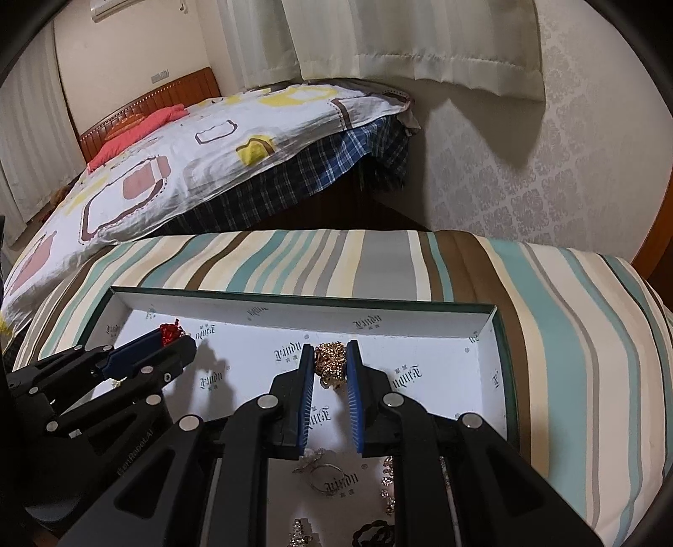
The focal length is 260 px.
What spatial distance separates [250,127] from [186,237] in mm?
370

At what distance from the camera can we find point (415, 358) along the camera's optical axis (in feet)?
0.49

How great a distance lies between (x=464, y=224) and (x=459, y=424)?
0.79 metres

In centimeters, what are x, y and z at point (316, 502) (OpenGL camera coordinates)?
(-0.6, -11.3, -10.2)

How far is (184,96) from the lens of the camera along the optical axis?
1561 millimetres

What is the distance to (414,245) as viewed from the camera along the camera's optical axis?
237 millimetres

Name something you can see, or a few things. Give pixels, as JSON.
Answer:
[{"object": "bunched gold chain", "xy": [329, 362]}, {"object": "striped cushion", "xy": [567, 336]}, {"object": "ring", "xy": [326, 479]}]

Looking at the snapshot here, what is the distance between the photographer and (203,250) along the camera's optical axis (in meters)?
0.28

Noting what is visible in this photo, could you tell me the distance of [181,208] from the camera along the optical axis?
44.5cm

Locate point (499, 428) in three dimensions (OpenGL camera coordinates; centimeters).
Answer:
(8.8, -7.2, -9.6)

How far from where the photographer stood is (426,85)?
0.49 metres

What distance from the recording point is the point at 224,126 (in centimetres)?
53.3

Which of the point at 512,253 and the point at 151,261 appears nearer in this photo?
the point at 512,253

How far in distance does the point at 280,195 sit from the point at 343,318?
1.691 feet

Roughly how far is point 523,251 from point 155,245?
48.2cm

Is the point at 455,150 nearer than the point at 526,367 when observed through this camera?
No

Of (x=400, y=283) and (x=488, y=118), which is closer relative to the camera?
(x=400, y=283)

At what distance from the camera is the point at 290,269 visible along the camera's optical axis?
21.6 cm
